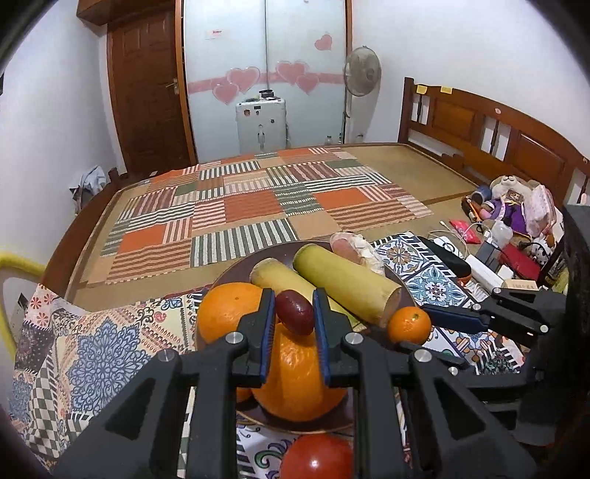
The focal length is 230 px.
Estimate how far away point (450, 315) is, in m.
0.130
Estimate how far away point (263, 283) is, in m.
0.193
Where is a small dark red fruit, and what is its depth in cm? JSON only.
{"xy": [295, 312], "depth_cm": 10.9}
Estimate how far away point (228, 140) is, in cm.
182.4
